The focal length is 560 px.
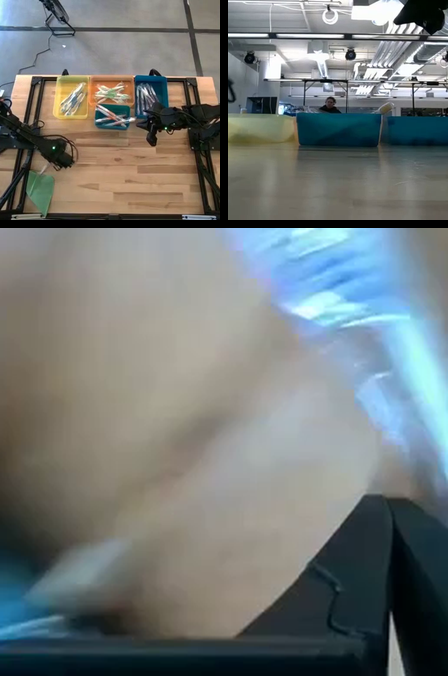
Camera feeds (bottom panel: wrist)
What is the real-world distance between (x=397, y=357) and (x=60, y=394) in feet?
0.23

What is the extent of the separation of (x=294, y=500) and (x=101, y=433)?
4.2 centimetres

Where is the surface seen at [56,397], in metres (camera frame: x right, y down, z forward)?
(-0.033, -0.011, 0.122)

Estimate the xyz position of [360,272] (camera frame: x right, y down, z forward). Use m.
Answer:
(0.020, -0.027, 0.082)

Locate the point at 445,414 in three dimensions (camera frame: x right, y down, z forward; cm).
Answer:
(3.6, -0.6, 8.7)

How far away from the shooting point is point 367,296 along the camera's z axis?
8.3 cm

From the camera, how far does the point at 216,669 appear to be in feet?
0.12

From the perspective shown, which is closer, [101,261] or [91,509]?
[101,261]

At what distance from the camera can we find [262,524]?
0.11 meters

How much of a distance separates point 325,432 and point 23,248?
63 mm

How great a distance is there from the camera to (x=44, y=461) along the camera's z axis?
133mm

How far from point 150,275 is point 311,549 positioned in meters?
0.06

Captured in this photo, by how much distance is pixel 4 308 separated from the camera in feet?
0.38

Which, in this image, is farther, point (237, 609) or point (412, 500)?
point (237, 609)

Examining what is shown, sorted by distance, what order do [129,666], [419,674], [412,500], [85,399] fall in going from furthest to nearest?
[85,399] > [412,500] > [419,674] > [129,666]

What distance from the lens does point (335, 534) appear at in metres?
0.08

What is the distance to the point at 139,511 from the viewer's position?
0.13m

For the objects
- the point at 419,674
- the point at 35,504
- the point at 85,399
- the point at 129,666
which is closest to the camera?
the point at 129,666

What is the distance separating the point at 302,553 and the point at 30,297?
72mm

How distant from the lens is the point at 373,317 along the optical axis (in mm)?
84

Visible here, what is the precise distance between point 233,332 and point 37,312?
0.04 metres

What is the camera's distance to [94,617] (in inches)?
5.92

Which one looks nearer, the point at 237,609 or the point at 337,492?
the point at 337,492
